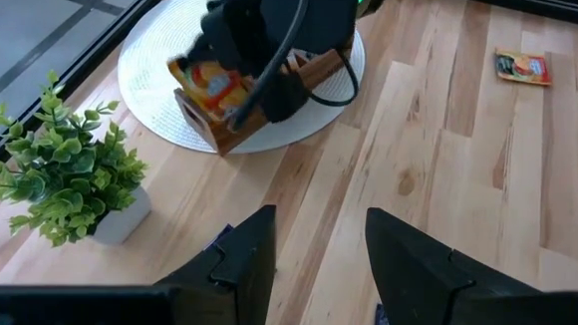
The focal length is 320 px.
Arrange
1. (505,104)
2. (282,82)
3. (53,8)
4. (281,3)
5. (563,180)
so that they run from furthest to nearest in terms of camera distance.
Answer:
(53,8) → (505,104) → (563,180) → (282,82) → (281,3)

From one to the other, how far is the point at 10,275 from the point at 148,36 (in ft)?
1.23

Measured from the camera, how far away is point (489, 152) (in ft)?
1.36

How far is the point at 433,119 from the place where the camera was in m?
0.44

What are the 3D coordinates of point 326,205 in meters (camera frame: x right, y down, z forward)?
(0.044, 0.051, 0.380)

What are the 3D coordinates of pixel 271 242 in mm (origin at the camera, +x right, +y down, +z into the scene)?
(-5, 22, 90)

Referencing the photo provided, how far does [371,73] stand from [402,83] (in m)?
0.05

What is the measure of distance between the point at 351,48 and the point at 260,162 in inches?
8.88

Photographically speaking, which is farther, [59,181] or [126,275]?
[126,275]

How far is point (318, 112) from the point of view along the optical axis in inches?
17.61

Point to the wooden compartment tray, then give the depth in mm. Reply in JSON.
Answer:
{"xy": [222, 136], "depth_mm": 389}

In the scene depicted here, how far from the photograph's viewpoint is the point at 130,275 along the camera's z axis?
1.132 ft

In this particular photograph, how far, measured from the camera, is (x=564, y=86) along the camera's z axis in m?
0.47

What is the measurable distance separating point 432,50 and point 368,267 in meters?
0.36

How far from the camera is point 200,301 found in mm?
42

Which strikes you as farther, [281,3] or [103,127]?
[103,127]

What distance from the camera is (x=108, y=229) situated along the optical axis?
0.32 m

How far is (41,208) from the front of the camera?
0.26m
